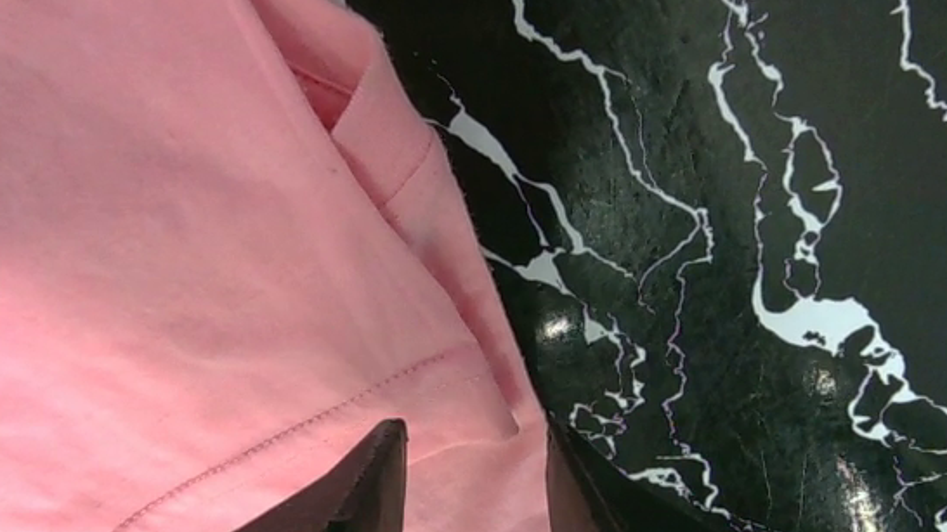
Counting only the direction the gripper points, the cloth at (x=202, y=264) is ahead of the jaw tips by 17 millimetres.
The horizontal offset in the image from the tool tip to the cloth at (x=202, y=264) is 53 millimetres to the left.
